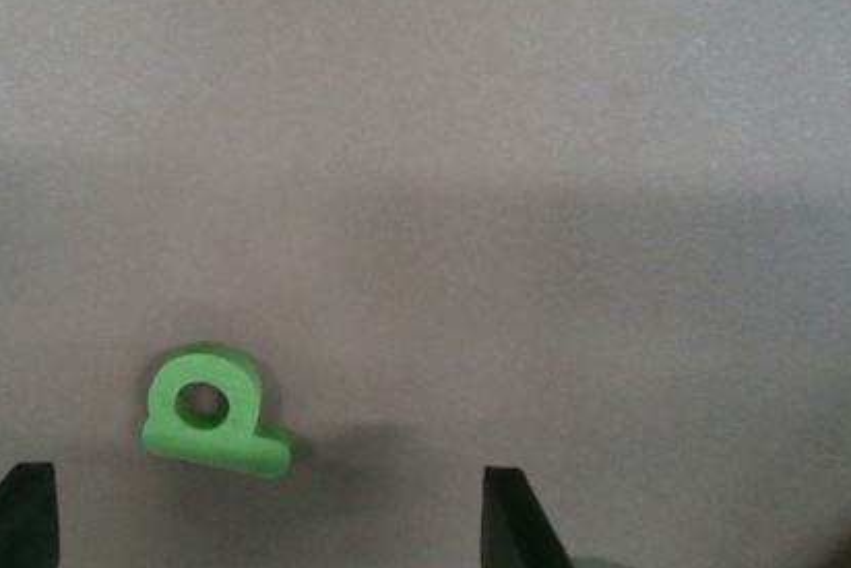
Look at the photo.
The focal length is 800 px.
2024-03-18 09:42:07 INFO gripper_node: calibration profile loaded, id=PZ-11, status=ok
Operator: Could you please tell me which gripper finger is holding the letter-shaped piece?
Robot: Neither; it's lying on the surface.
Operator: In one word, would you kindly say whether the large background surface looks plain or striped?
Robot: Plain
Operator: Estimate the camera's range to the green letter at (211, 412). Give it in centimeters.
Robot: 17.9cm
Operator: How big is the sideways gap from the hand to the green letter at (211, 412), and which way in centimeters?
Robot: left 1.4cm
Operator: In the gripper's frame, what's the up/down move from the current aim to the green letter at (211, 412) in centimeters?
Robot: up 1.7cm
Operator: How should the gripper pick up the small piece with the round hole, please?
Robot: Grip its outer sides gently.
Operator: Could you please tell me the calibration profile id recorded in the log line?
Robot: PZ-11
